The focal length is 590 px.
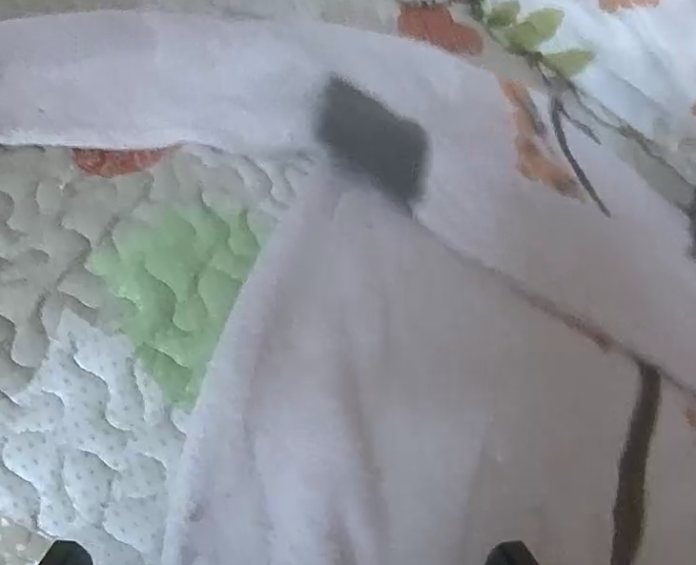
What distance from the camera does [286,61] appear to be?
0.356 metres

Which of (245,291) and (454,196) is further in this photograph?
(454,196)

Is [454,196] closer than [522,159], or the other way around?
[454,196]

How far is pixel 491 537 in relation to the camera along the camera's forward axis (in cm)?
22.6

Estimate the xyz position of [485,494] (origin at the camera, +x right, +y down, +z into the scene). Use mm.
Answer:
(61, 90, 237)

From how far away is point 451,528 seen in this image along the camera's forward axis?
22.1 centimetres

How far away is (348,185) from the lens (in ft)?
1.037

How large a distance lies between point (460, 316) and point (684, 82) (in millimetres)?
412

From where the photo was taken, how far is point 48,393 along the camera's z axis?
19.0 centimetres

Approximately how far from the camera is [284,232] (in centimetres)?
27.0

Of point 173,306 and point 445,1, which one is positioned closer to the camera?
point 173,306

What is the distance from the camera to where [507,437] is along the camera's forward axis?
260mm

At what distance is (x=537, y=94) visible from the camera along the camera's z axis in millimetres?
496

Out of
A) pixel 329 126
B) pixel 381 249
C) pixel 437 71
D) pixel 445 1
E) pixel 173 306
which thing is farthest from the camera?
pixel 445 1

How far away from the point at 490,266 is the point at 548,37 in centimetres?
31.3

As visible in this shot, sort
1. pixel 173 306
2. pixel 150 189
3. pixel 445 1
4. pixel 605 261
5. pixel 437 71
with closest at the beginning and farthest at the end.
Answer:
1. pixel 173 306
2. pixel 150 189
3. pixel 605 261
4. pixel 437 71
5. pixel 445 1

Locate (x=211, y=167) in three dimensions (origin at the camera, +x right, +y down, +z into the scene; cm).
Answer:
(-6.4, -5.7, 27.5)

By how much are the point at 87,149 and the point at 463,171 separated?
233mm

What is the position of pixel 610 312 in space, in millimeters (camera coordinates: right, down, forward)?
(170, 13, 354)

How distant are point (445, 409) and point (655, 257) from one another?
0.274m

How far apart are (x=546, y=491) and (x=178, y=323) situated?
18.3 centimetres

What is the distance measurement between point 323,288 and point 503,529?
0.435 feet

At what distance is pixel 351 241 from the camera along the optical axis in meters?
0.289
